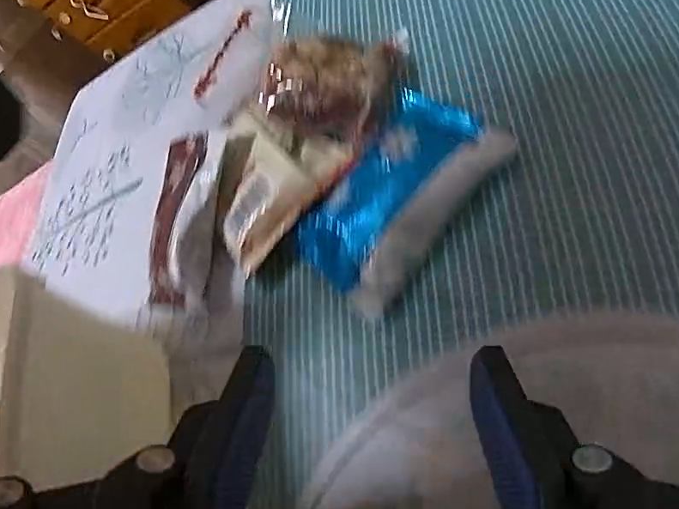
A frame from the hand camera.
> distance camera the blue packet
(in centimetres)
18.0
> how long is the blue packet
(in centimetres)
7.8
